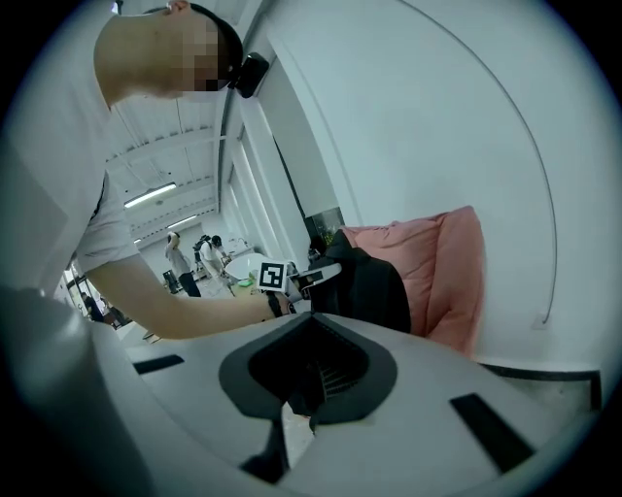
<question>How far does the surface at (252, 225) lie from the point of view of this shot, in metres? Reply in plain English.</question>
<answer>Around 3.17 meters.</answer>
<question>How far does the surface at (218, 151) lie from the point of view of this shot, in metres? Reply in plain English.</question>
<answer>Around 2.25 meters.</answer>
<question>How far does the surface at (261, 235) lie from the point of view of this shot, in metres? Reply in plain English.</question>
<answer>Around 2.33 meters.</answer>
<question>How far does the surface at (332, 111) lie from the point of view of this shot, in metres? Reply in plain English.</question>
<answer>Around 0.58 meters.</answer>
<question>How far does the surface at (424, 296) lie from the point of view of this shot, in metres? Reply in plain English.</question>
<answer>Around 0.44 meters.</answer>
